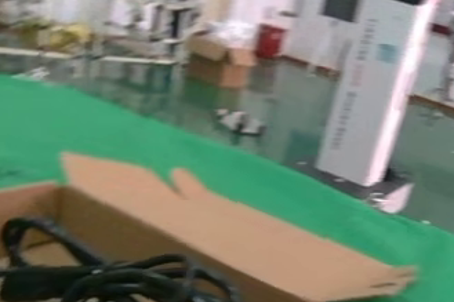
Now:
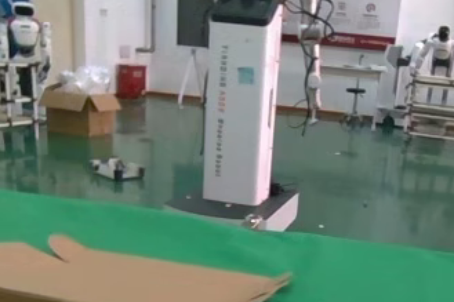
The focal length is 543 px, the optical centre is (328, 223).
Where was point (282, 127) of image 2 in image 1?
[410, 113]
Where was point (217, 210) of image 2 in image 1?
[331, 182]
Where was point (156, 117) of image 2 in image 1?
[286, 81]
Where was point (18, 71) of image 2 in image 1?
[171, 13]
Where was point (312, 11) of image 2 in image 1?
out of view
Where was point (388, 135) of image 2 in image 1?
out of view
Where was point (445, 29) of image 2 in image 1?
out of view
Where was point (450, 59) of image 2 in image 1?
out of view
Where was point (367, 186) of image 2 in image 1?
out of view
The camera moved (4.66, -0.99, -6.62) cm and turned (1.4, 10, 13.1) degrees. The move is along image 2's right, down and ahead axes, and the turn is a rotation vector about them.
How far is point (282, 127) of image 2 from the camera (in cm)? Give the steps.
In image 1: (410, 113)
Lens distortion: small
Without the rotation = (410, 113) rotated by (-1.4, -10, -13.1) degrees = (290, 123)
Parallax in x = 290 - 282 = 8 px, too small to triangulate
Depth ~ 608.9 cm
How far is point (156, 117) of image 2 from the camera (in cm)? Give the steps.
In image 1: (286, 81)
Lens distortion: small
Without the rotation = (286, 81) rotated by (-1.4, -10, -13.1) degrees = (159, 115)
Parallax in x = 159 - 156 = 3 px, too small to triangulate
Depth ~ 618.5 cm
